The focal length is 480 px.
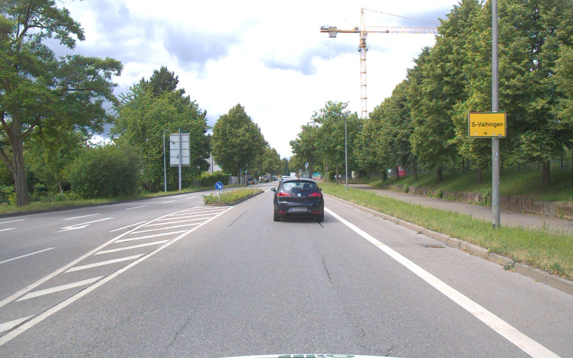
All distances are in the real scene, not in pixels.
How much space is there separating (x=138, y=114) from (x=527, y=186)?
45.5 metres

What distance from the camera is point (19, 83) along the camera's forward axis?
1980 centimetres

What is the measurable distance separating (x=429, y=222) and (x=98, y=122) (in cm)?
2143

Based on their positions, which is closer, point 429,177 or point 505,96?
point 505,96

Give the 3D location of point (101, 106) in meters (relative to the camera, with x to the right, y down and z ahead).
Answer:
(-10.61, -3.71, 26.89)

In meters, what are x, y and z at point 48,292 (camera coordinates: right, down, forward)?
(-3.12, 1.43, 6.21)

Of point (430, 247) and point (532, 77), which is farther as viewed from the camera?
point (532, 77)

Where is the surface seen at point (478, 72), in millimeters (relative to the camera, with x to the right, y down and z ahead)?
(9545, -5018, 24583)

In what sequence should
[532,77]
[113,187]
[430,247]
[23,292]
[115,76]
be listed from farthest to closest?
[113,187], [115,76], [532,77], [430,247], [23,292]

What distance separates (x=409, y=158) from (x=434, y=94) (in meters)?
8.37

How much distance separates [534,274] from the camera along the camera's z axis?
7.45m

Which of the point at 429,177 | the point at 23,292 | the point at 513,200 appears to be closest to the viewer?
the point at 23,292

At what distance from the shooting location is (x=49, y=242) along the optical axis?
1112 cm

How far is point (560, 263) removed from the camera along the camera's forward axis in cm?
696

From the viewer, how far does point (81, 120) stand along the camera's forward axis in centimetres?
2569

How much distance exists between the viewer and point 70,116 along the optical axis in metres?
24.5

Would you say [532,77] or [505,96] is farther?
[505,96]

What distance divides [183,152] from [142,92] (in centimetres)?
981

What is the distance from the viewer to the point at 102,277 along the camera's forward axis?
7127 mm

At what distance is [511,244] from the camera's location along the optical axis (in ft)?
29.1

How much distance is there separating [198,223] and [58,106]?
1370 centimetres

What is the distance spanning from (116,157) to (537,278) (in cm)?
2848

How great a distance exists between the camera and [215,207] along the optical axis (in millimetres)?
22588
